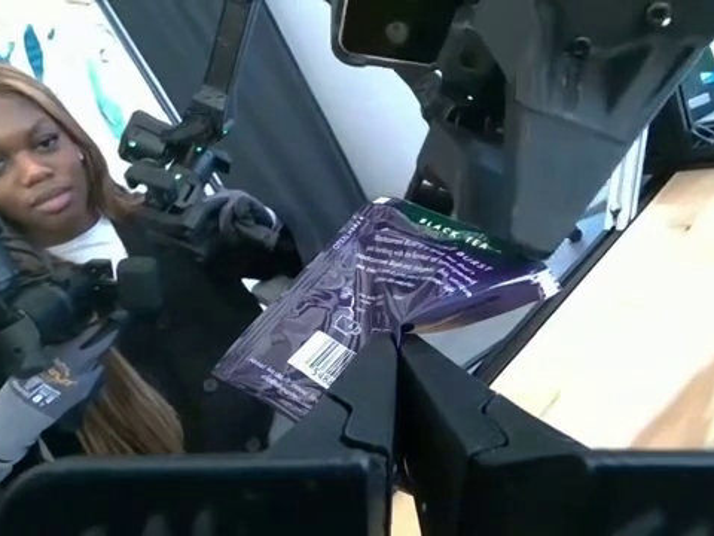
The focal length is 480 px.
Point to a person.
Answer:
(37, 182)

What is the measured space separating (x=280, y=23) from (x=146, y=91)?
80.3 centimetres

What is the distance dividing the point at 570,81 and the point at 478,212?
0.152 feet

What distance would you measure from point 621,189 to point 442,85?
0.357m

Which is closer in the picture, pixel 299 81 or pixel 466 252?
pixel 466 252

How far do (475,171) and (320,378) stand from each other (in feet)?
0.293

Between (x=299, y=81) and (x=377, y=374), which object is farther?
(x=299, y=81)

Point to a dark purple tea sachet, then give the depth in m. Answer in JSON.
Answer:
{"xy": [369, 298], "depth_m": 0.122}

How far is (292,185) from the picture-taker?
2.249m

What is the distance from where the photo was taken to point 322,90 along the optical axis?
239.1 centimetres

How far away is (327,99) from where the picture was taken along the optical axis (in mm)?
2396

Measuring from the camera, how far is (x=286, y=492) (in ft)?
0.114

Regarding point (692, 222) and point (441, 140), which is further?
point (692, 222)

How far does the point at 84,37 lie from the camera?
236.9 centimetres

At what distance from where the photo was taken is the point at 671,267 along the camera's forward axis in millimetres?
368

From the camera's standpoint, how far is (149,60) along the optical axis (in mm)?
2613

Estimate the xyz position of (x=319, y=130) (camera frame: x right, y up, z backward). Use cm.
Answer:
(-18.3, 66.6, -234.3)

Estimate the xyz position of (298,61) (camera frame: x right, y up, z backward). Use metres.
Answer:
(-0.288, 1.010, -2.365)

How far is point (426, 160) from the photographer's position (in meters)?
0.188
